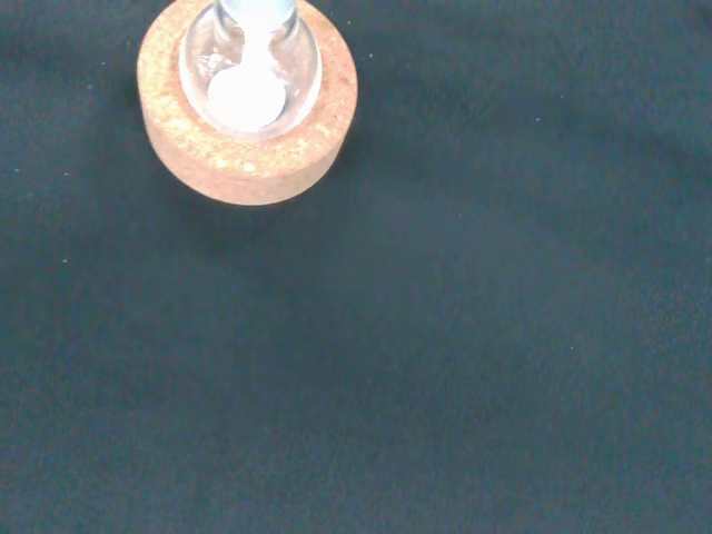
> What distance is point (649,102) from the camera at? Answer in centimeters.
31.6 cm, roughly.
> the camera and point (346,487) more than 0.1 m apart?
Yes
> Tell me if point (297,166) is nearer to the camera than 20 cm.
No
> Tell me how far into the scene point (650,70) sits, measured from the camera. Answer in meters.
That's 0.322 m.
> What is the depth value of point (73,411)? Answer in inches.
The camera is 9.0 in from point (73,411).
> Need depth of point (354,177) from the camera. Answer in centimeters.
It's 27.4 cm away.
